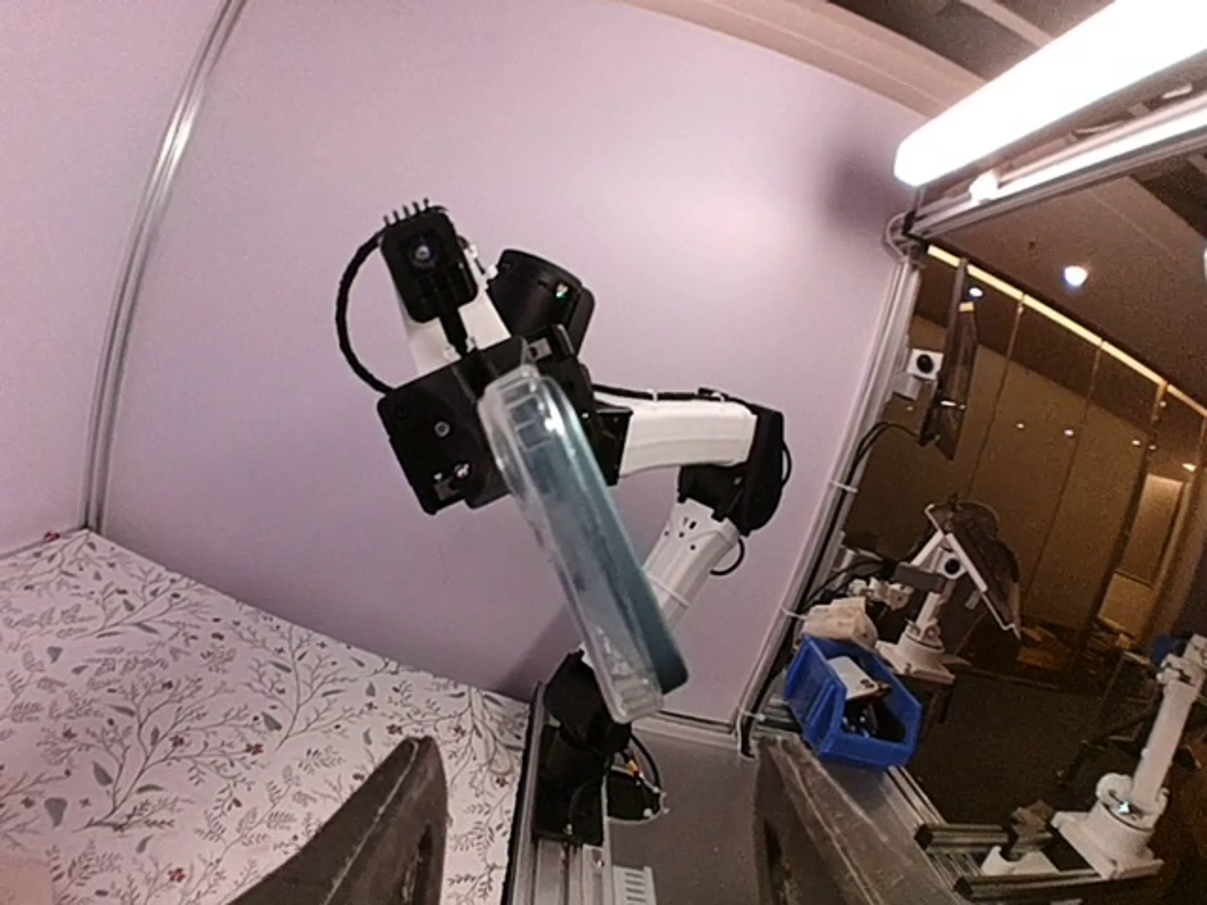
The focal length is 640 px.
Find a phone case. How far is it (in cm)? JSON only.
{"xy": [576, 547], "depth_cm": 11.6}
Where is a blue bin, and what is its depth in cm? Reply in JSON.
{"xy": [860, 698], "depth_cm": 82.9}
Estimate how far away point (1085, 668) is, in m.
3.486
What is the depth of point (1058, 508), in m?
3.391
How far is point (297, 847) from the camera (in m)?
0.407
